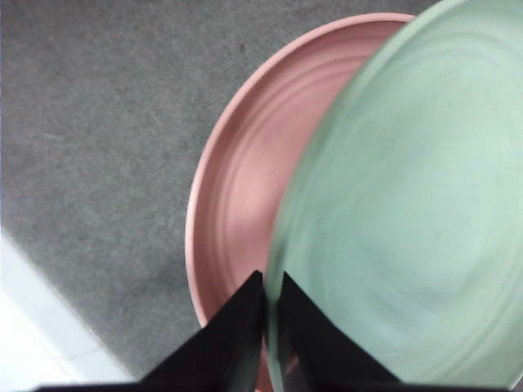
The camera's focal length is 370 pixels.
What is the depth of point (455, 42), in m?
0.12
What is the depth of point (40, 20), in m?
0.17
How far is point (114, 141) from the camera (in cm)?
17.7
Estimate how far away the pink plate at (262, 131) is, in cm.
18.0
